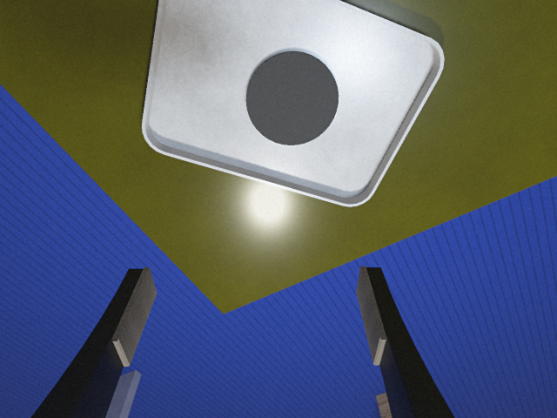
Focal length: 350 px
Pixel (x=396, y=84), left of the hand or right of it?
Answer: Right.
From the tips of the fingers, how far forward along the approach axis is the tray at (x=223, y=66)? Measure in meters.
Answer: 0.242 m.
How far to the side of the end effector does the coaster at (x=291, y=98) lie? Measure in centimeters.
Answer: 2.2 cm to the right.
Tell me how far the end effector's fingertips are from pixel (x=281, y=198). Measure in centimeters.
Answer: 27.1 cm.
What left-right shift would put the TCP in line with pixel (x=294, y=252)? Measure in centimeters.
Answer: 3.0 cm to the right.
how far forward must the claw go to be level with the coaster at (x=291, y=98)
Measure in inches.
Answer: 9.4 in.
